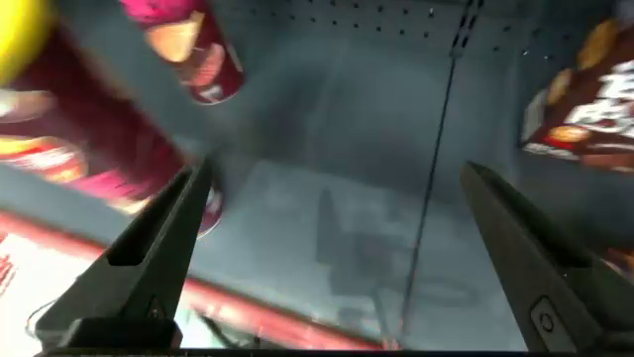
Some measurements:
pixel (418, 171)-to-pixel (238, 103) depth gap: 5.7 cm
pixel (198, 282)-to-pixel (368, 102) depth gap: 6.0 cm
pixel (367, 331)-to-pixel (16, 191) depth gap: 10.5 cm
